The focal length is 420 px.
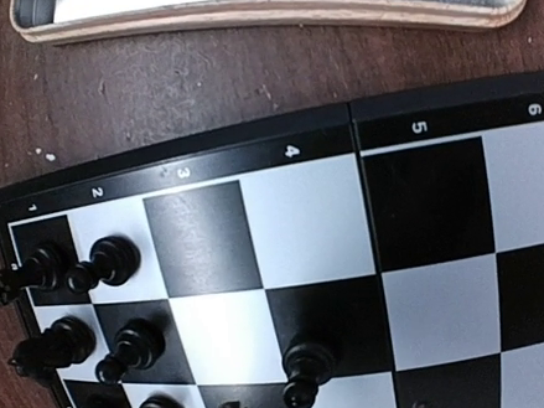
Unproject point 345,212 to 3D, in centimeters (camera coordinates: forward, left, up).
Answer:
(10.8, -1.9, -0.2)

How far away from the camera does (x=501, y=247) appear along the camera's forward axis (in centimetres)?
9.9

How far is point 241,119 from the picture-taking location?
0.126 m

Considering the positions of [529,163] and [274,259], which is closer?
[529,163]

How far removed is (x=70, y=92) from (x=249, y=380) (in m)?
0.117

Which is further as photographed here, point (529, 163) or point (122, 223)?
point (122, 223)

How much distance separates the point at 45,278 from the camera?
12.6 centimetres

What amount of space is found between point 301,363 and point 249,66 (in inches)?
3.45

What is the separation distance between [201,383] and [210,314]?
0.027m

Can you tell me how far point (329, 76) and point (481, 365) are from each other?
0.096 m

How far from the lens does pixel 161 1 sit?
0.124 m

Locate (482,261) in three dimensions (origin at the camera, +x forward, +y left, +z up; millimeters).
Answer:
(101, -56, -15)

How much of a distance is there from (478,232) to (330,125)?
0.048 metres

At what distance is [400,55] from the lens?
11.2cm

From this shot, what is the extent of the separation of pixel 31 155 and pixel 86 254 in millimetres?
53

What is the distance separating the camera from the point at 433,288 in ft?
0.348

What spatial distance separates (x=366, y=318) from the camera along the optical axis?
0.112 meters

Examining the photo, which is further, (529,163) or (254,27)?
(254,27)

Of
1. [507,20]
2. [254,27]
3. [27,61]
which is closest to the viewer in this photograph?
[507,20]

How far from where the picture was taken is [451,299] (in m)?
0.105

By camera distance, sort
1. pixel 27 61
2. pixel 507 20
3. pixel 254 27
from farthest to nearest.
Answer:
pixel 27 61, pixel 254 27, pixel 507 20

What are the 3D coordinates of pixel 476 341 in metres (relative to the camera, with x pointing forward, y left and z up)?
(0.106, -0.057, -0.040)

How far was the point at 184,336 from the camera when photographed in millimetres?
127
